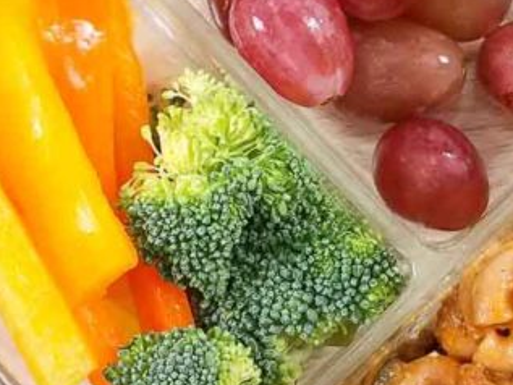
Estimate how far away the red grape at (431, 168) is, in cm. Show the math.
Edges: (374, 179), (488, 179)
True size ≈ 2.0 cm
Apparent size = 488 - 374 = 114 px
Focal length ≈ 1450 px
Depth = focal length × true size / apparent size = 1450 × 2.0 / 114 = 25.4 cm
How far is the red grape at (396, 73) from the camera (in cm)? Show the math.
Edges: (352, 73), (465, 73)
True size ≈ 2.0 cm
Apparent size = 465 - 352 = 113 px
Depth = focal length × true size / apparent size = 1450 × 2.0 / 113 = 25.7 cm
